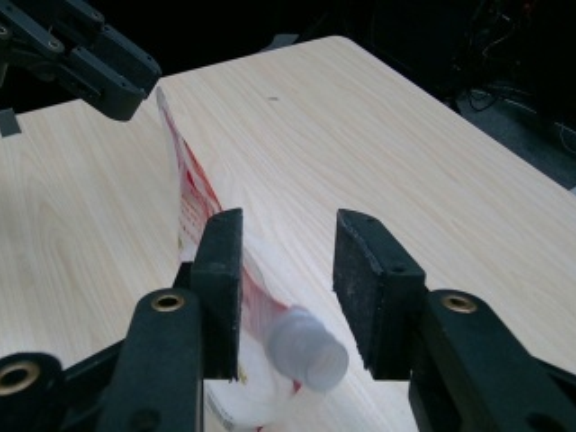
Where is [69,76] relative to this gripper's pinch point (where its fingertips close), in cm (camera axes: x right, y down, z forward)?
(-10.9, -7.7, 7.4)

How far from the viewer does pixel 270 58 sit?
59.4 cm

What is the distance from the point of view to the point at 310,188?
0.433 meters

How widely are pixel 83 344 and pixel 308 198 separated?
25.2 cm

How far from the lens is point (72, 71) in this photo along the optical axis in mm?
188

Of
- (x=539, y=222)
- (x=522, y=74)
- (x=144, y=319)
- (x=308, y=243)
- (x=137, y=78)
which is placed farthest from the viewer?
(x=522, y=74)

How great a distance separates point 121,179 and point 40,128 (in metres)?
0.131

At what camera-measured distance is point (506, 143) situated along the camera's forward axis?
158.0 cm

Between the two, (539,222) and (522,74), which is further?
(522,74)

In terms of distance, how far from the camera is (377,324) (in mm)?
78

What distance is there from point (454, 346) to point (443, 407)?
0.64 inches

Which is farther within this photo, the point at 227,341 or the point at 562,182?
the point at 562,182

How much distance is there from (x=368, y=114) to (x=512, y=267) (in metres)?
0.255

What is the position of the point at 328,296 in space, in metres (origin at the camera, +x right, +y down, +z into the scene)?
(0.035, 0.071, 0.353)

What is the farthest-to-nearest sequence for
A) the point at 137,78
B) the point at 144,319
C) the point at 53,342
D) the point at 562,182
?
the point at 562,182 > the point at 53,342 > the point at 137,78 > the point at 144,319

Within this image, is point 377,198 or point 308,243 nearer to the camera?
point 308,243

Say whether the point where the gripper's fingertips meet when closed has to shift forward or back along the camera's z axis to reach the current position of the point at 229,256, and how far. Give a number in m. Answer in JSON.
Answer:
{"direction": "back", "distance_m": 0.034}

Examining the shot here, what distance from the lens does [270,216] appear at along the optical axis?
1.309 feet

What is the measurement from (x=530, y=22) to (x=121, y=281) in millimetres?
1936

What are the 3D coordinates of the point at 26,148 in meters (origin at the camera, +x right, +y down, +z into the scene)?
(-0.290, -0.075, 0.407)

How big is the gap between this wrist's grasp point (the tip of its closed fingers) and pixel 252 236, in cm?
27.0

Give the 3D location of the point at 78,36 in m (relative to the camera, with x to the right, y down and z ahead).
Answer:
(-0.122, -0.104, 0.216)

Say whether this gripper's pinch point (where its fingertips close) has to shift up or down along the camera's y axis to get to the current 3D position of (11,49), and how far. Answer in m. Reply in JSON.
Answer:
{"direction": "up", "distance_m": 0.083}

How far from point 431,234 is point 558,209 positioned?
0.172 m

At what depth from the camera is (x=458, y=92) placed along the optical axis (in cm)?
168.8

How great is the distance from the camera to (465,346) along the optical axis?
0.197 ft

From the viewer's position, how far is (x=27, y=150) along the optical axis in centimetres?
40.5
